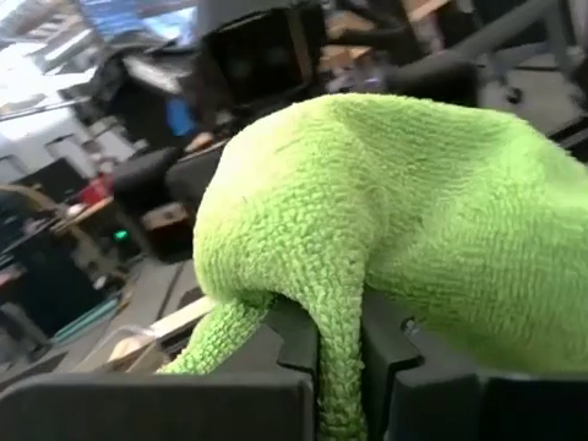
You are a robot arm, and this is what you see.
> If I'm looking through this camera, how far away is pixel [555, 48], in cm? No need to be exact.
About 300 cm.
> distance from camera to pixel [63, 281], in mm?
About 4396 mm.
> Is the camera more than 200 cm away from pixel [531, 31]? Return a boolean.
True
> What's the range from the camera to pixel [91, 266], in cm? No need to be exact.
About 482 cm.
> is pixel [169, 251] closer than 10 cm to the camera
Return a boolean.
False
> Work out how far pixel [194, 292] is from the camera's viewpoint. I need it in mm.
About 3418 mm.
